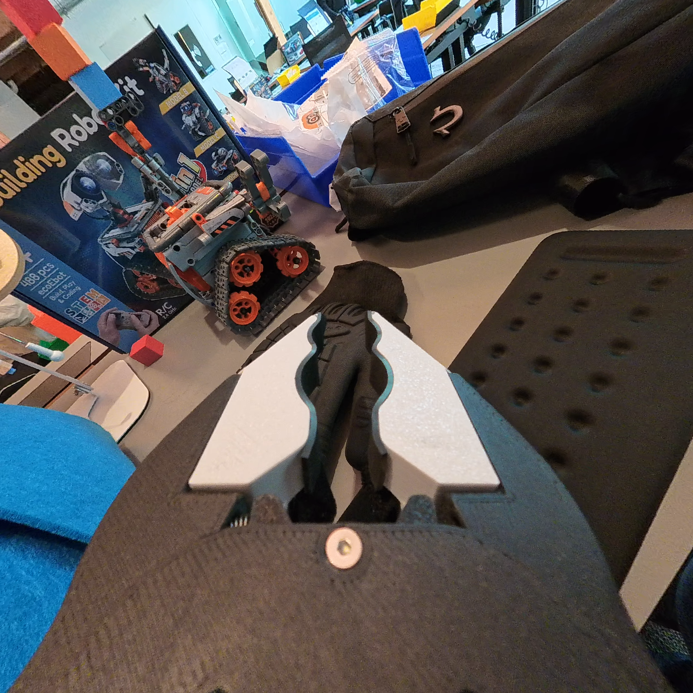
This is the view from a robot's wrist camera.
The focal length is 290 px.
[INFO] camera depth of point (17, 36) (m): 4.318
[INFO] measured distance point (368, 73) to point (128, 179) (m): 0.301
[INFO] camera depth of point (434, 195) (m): 0.226
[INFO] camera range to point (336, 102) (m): 0.332
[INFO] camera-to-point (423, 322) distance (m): 0.227
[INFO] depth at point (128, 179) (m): 0.338
